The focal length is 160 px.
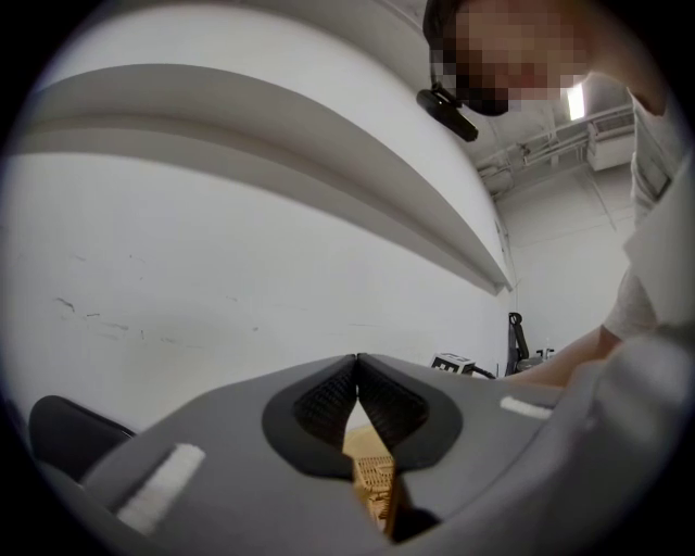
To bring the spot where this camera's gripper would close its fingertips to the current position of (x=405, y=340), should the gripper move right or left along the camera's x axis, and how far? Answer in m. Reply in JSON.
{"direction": "right", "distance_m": 0.175}

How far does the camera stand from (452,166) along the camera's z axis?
2.438 feet

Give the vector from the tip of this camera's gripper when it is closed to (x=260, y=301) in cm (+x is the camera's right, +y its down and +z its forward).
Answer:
(-18.3, -0.4, 18.3)

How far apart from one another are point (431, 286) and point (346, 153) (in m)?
0.591

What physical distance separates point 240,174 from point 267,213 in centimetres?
12.3

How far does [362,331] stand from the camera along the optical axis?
1.357 feet

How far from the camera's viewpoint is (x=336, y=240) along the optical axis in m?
0.423

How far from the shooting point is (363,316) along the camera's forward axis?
1.394ft

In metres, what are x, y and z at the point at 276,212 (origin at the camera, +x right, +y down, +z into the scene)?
(-0.169, -0.146, 0.341)

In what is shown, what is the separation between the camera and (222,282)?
0.257 meters

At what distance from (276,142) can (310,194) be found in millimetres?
180

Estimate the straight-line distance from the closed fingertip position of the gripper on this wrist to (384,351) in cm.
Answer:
38.6

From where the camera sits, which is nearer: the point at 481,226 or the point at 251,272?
the point at 251,272

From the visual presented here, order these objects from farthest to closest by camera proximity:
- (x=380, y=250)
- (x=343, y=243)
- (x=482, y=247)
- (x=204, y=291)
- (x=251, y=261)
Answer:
(x=482, y=247)
(x=380, y=250)
(x=343, y=243)
(x=251, y=261)
(x=204, y=291)

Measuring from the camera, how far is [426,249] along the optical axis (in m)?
0.689

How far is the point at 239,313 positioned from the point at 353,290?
26.8cm

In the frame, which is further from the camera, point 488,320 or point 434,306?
point 488,320

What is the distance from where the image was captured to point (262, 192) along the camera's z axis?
0.328 m

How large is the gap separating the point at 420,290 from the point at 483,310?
1.027m

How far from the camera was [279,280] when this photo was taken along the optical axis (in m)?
0.322

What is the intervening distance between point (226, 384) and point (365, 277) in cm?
40.5

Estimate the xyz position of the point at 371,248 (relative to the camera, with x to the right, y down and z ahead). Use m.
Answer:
(0.066, -0.086, 0.493)

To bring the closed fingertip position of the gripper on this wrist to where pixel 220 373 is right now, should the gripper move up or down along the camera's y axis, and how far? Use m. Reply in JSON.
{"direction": "down", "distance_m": 0.121}

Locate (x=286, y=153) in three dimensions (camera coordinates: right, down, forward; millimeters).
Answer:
(-177, -339, 373)

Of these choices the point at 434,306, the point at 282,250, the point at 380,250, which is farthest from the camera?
the point at 434,306

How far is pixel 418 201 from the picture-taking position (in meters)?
0.543
